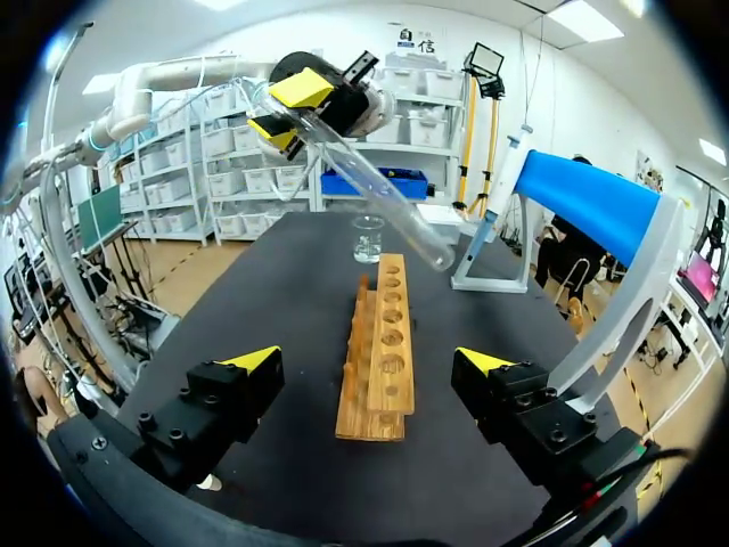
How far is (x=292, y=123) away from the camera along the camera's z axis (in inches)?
4.93

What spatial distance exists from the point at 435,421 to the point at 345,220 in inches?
23.96

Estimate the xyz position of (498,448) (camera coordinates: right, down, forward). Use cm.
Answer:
(13.6, 19.1, 17.1)

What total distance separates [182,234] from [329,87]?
309.4cm

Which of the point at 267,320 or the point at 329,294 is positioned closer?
the point at 267,320

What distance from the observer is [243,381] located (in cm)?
6.6

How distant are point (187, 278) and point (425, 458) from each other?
2294 mm

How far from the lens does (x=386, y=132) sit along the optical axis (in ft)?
5.34

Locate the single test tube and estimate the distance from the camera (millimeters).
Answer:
[376,182], 150 millimeters

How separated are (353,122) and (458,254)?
1.366ft

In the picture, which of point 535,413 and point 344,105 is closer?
point 535,413

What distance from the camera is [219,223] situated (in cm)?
210.4

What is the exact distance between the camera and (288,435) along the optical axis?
19.3 cm

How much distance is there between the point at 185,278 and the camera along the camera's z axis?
1.72m

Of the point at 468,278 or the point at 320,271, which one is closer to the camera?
the point at 468,278

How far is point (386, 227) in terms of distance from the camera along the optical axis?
0.68 meters

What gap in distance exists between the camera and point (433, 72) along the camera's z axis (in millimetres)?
1306

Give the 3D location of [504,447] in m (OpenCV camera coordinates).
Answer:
(0.144, 0.192, 0.171)
